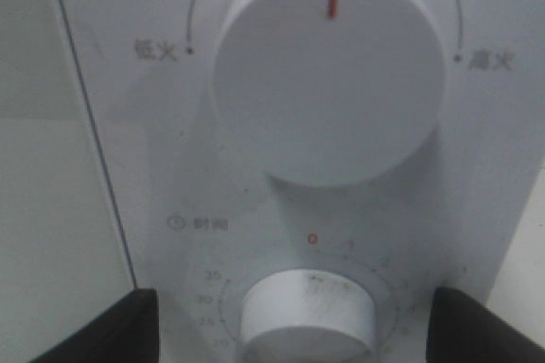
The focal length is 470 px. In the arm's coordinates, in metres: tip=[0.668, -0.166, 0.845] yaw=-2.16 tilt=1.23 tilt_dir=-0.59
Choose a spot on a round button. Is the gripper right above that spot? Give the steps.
Round button: at (327, 89)
Going straight down, the gripper lands at: (296, 321)
Gap right in the picture ≈ 0.001 m
Gap up in the picture ≈ -0.005 m, after correcting for the viewing angle (in raw pixels, the point is above the landing spot)
Picture right, in the arm's axes = (cos(yaw), sin(yaw)) = (cos(-2.16), sin(-2.16)) = (-0.556, -0.831)
Picture up, in the arm's axes = (-sin(yaw), cos(yaw)) = (0.831, -0.556)
Move = gap right * picture right + gap up * picture up = 0.001 * (-0.556, -0.831) + (-0.005) * (0.831, -0.556) = (-0.005, 0.002) m
New position = tip + move = (0.668, -0.166) + (-0.005, 0.002) = (0.663, -0.164) m
Distance to move = sqrt((-0.005)^2 + 0.002^2) = 0.005 m
Lined up (within 0.02 m)? 0.005 < 0.02, so yes
